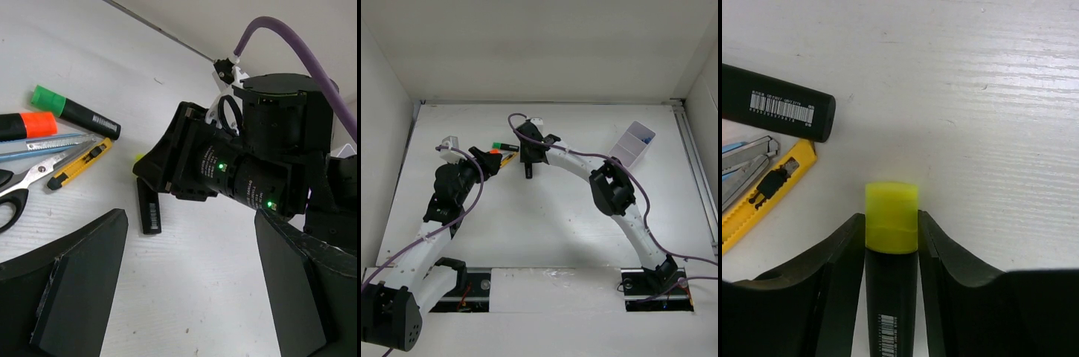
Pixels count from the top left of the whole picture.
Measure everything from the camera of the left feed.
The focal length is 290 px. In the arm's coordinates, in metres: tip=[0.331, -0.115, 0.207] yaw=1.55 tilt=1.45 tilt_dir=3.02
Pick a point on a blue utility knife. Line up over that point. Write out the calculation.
Blue utility knife: pixel (21, 149)
Going straight down, the gripper lands at: (66, 278)
Error right in the picture ~ -0.074 m
Error up in the picture ~ 0.114 m
Picture right, in the arm's axes = (cos(yaw), sin(yaw)) = (cos(1.55), sin(1.55)) = (0.021, 1.000)
Picture up, in the arm's axes = (-sin(yaw), cos(yaw)) = (-1.000, 0.021)
Move = error right * picture right + error up * picture up = -0.074 * (0.021, 1.000) + 0.114 * (-1.000, 0.021) = (-0.116, -0.072) m
New position = tip + move = (0.331, -0.115) + (-0.116, -0.072) = (0.215, -0.187) m
Distance to move = sqrt((-0.116)**2 + (-0.072)**2) = 0.137 m
Lined up already (within 0.02 m)? 0.137 >= 0.02, so no
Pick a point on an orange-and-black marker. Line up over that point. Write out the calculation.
Orange-and-black marker: pixel (6, 126)
Going straight down, the gripper lands at: (66, 278)
Error right in the picture ~ -0.093 m
Error up in the picture ~ 0.130 m
Picture right, in the arm's axes = (cos(yaw), sin(yaw)) = (cos(1.55), sin(1.55)) = (0.021, 1.000)
Picture up, in the arm's axes = (-sin(yaw), cos(yaw)) = (-1.000, 0.021)
Move = error right * picture right + error up * picture up = -0.093 * (0.021, 1.000) + 0.130 * (-1.000, 0.021) = (-0.132, -0.090) m
New position = tip + move = (0.331, -0.115) + (-0.132, -0.090) = (0.199, -0.205) m
Distance to move = sqrt((-0.132)**2 + (-0.090)**2) = 0.160 m
Lined up already (within 0.02 m)? 0.160 >= 0.02, so no
